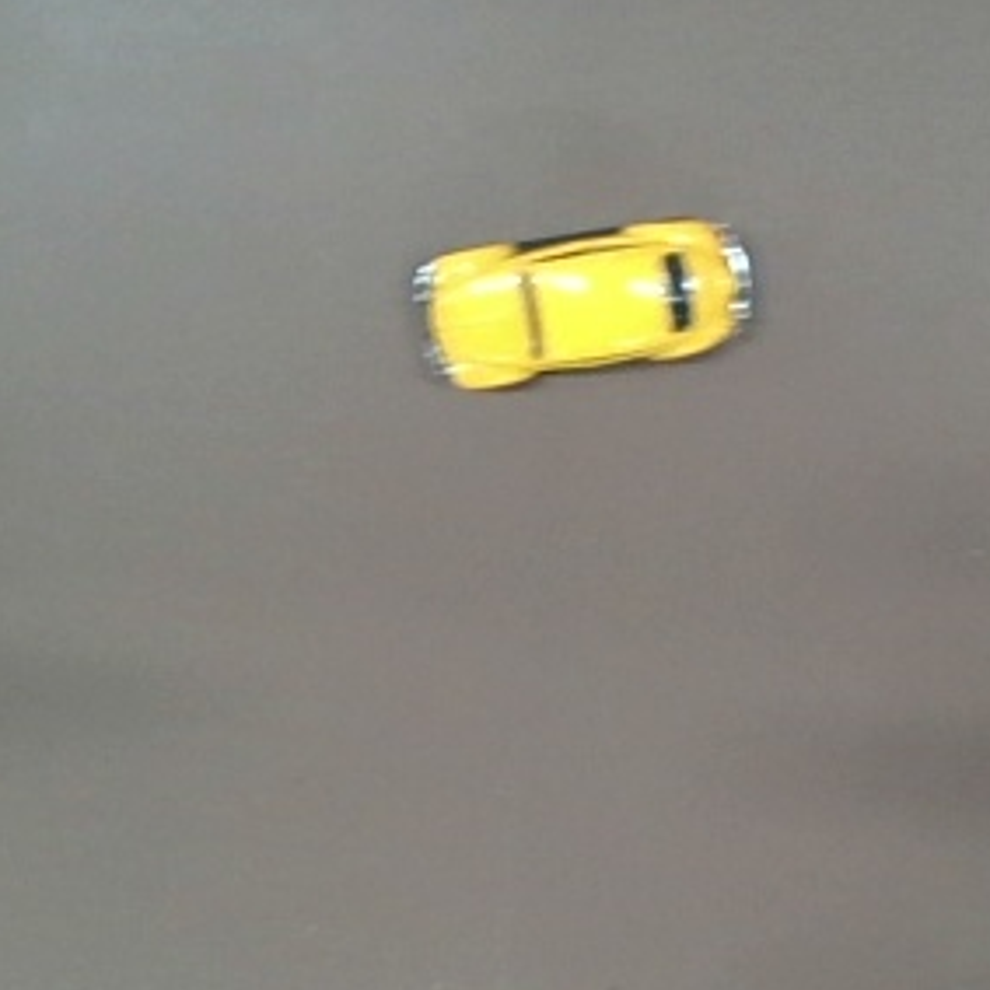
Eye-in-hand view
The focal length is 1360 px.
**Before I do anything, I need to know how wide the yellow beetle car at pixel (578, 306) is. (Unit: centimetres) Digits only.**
4.6

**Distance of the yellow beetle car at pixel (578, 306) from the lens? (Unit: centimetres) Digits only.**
45.1

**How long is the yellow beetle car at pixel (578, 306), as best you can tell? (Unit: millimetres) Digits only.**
112

